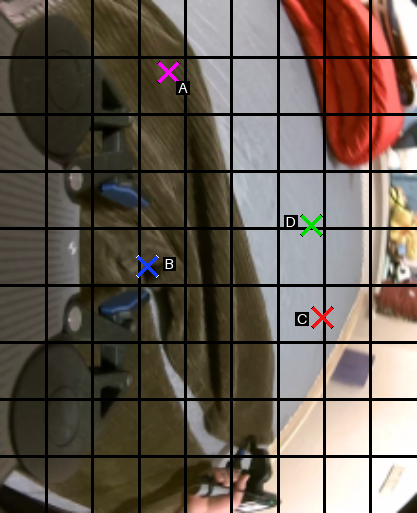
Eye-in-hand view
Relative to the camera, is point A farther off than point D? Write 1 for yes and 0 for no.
0
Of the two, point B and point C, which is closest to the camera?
Point B
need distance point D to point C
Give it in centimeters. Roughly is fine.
36 cm
